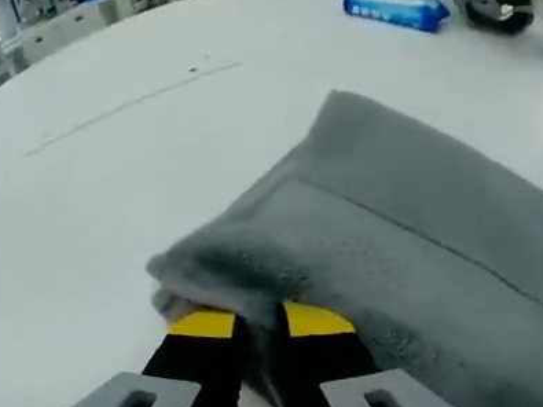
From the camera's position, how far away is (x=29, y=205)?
0.658 feet

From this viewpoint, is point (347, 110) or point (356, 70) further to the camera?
point (356, 70)

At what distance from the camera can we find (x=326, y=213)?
0.145m

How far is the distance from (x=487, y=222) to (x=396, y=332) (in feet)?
0.278

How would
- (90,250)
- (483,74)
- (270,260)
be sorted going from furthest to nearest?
(483,74) → (90,250) → (270,260)

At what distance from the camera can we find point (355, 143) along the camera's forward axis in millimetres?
171

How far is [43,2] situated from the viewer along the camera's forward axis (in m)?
2.922

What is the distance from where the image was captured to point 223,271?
11.6cm

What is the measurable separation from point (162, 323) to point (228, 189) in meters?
0.093

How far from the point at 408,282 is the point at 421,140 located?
0.092 m

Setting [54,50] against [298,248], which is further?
[54,50]

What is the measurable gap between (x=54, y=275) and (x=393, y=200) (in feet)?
0.716

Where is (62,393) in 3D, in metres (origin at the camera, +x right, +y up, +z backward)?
(-0.112, -0.110, -0.104)

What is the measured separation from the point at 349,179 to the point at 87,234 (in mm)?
176

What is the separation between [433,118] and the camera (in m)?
0.210

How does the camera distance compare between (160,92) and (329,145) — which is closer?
(329,145)

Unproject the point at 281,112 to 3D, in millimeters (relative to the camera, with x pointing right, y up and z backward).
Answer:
(8, 75, -233)

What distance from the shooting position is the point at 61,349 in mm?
121

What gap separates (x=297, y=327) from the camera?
9.0 centimetres

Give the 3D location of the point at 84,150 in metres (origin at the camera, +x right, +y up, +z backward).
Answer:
(-0.182, 0.049, -0.239)

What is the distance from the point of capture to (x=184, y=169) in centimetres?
20.3

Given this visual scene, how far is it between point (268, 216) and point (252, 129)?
0.102m

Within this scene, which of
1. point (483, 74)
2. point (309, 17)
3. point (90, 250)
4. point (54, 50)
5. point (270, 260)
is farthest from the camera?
point (54, 50)
